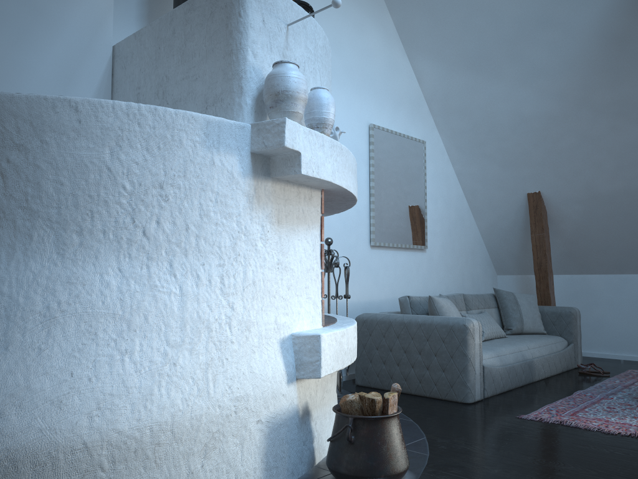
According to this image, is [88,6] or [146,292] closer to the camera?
[146,292]

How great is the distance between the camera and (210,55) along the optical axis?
2.62 meters

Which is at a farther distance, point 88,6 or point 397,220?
point 397,220

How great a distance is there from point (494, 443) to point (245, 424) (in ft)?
5.05

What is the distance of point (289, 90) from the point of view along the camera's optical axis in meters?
2.41

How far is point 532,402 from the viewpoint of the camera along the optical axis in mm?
4047

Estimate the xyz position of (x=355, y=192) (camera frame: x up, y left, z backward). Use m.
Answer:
(0.27, -0.21, -3.12)

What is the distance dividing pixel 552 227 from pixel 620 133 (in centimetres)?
139

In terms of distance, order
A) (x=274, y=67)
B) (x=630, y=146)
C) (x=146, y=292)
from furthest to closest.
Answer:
(x=630, y=146), (x=274, y=67), (x=146, y=292)

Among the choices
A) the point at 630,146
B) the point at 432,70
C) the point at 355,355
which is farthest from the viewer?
the point at 432,70

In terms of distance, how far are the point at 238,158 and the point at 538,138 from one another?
430 centimetres

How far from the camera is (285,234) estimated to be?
103 inches

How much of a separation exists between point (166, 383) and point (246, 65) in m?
1.42

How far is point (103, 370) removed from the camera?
6.16 feet

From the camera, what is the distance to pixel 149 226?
7.04 ft

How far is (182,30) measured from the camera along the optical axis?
110 inches

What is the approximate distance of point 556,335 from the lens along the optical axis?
18.6ft

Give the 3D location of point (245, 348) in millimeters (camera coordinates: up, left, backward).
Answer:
(-458, 307, -2314)

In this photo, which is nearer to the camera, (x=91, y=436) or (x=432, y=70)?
(x=91, y=436)

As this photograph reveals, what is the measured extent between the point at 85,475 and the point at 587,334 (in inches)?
240

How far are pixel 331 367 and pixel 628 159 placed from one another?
426 centimetres

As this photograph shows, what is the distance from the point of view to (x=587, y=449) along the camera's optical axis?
115 inches

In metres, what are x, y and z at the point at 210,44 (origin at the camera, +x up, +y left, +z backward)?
(0.93, 0.51, -2.63)
